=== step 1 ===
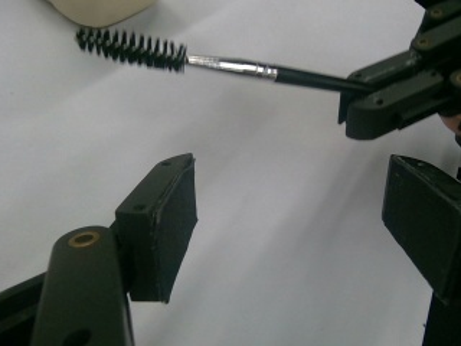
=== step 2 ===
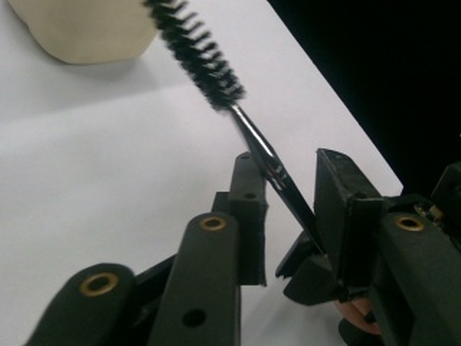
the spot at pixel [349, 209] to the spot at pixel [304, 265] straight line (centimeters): 4.8
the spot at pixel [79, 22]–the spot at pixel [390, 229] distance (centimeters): 20.0
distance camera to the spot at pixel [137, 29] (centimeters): 22.6
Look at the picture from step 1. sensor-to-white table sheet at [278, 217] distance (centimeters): 20.4
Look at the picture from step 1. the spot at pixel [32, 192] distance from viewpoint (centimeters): 16.9
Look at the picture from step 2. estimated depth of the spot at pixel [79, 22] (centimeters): 18.8
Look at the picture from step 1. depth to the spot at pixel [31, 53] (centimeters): 20.3
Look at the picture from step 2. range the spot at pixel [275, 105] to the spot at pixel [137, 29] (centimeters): 18.1
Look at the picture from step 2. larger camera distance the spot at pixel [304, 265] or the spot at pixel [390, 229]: spot at pixel [304, 265]
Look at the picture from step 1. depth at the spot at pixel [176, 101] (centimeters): 22.0
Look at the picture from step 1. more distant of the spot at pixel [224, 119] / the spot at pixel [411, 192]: spot at pixel [224, 119]
